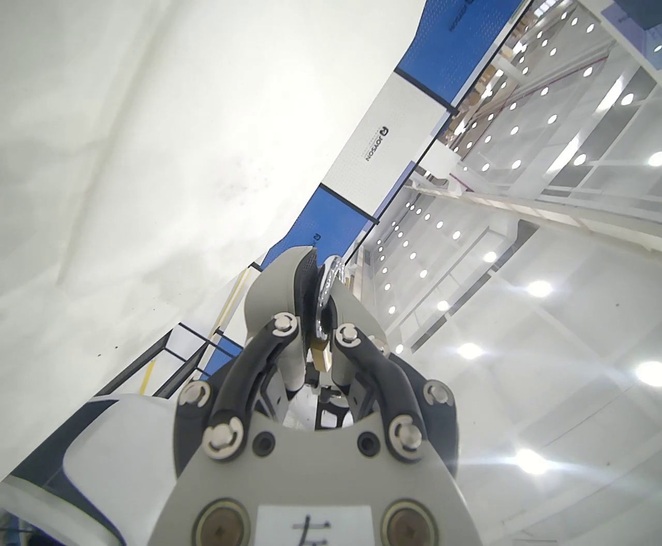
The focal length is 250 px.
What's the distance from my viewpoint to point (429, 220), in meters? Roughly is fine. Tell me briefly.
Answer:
Relative to the camera, point (429, 220) sits at a depth of 8.19 m.
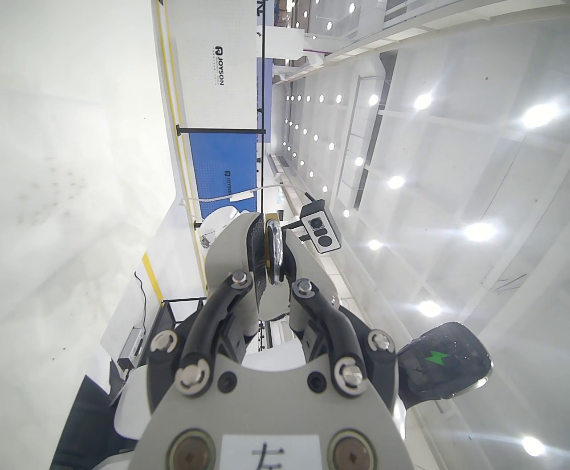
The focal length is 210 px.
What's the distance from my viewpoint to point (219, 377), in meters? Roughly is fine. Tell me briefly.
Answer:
Relative to the camera, point (219, 377) sits at a depth of 0.06 m.
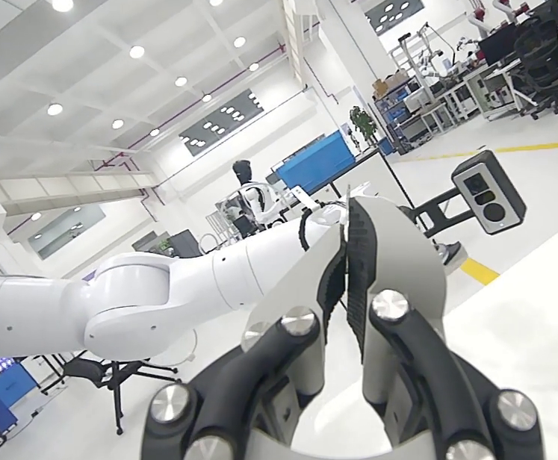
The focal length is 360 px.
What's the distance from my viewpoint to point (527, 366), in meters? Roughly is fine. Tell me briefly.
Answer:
Relative to the camera, point (527, 366) sits at a depth of 0.37 m.
